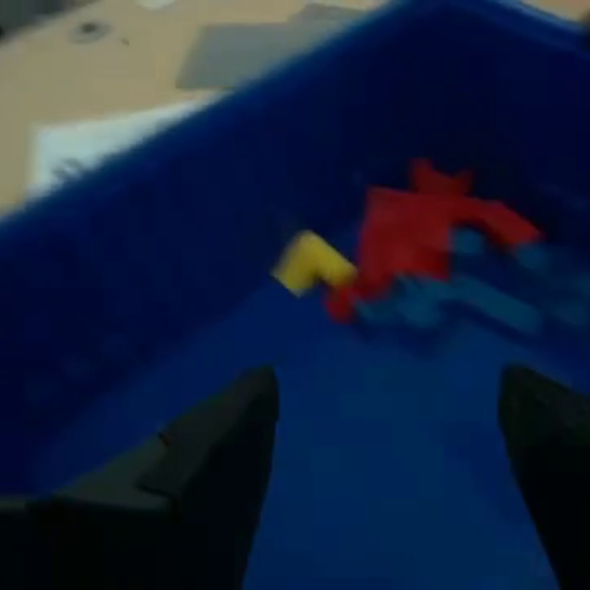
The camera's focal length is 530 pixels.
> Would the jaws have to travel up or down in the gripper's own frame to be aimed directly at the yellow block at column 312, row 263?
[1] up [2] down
[2]
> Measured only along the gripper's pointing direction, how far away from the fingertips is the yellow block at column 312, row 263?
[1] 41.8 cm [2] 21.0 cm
[1]
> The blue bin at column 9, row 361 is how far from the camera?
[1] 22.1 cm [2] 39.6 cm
[2]
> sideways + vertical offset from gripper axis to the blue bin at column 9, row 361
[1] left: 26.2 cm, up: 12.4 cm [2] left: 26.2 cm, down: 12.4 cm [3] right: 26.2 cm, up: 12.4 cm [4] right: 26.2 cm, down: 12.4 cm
[2]
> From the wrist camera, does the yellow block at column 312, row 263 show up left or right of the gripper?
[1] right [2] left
[2]
